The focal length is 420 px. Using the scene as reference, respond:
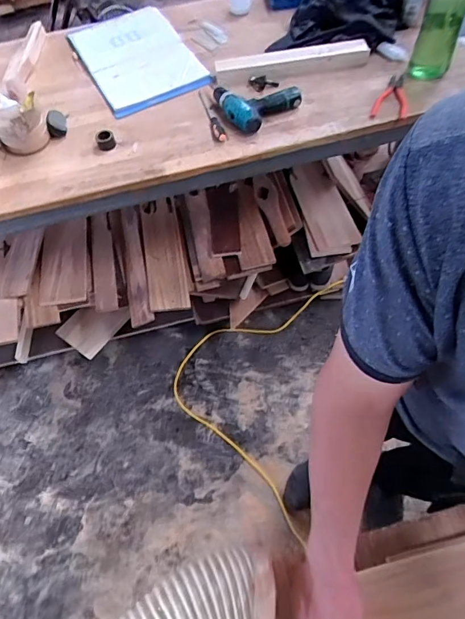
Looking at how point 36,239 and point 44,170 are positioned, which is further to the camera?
point 36,239

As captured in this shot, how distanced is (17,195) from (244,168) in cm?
56.0

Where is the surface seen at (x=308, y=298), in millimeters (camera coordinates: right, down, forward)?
(280, -41, 1559)

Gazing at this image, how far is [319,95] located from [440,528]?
41.51 inches

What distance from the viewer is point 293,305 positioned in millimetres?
1599

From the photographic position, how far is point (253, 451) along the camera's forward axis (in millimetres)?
1424

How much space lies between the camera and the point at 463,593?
0.538m

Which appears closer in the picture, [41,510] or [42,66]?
[42,66]

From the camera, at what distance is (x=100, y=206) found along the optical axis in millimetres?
1073

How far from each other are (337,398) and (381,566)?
30.0 cm

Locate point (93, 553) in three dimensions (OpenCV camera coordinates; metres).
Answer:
(-0.429, 0.754, 1.306)

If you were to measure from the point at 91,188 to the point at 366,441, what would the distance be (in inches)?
33.95

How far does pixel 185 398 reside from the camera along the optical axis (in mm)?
1527

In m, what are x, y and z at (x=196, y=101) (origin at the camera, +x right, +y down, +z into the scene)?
(-0.099, -0.571, 1.162)

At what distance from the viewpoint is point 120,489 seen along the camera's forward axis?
1.406m

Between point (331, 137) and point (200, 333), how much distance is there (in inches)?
34.33

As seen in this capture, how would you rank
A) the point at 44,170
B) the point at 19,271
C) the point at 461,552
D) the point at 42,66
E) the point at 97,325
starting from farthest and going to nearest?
the point at 97,325 → the point at 19,271 → the point at 42,66 → the point at 44,170 → the point at 461,552

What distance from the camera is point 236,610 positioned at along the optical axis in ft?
1.678

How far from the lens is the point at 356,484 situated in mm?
471

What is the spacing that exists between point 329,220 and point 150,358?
2.747 feet

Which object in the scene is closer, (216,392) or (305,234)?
(305,234)

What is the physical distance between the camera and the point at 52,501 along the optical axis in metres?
1.388

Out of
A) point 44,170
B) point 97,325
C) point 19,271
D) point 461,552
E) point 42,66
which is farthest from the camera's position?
point 97,325
